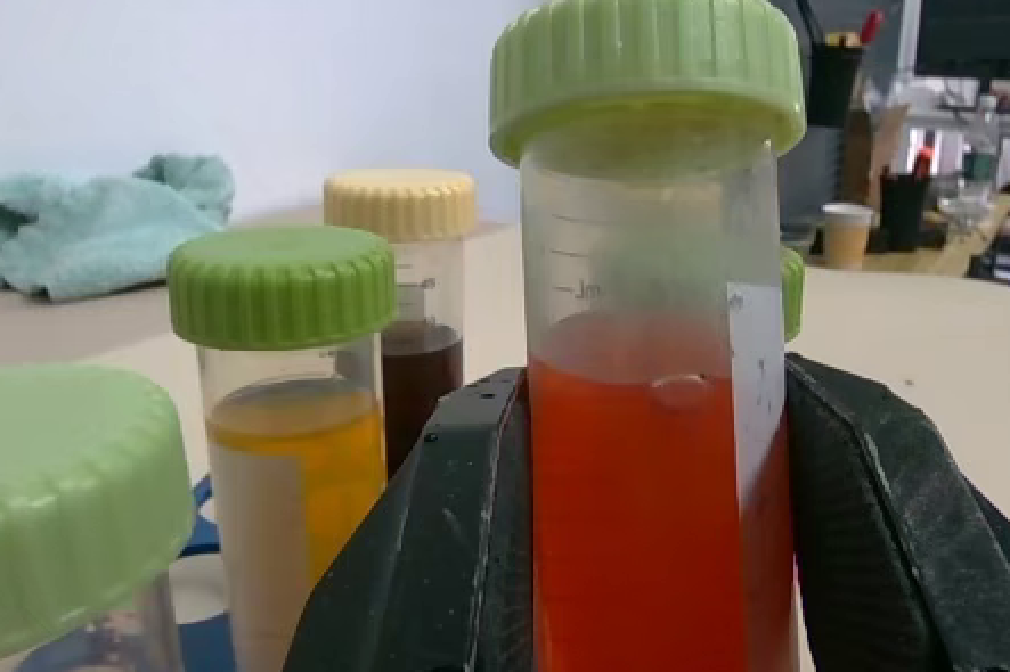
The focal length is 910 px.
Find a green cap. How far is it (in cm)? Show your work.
Position in the image: (254, 290)
Edges: (170, 292), (393, 284)
Size in pixels = √((393 − 170)² + (292 − 284)²) = 223 px
True size ≈ 3.3 cm
Distance = focal length × true size ÷ size in pixels = 910 × 3.3 ÷ 223 = 13.5 cm
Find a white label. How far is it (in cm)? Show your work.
Position in the image: (755, 304)
Edges: (753, 284), (761, 464)
Size in pixels = √((761 − 753)² + (464 − 284)²) = 180 px
True size ≈ 1.7 cm
Distance = focal length × true size ÷ size in pixels = 910 × 1.7 ÷ 180 = 8.6 cm
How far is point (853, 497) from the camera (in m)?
0.07
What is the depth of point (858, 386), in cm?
8.5
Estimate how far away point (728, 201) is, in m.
0.08
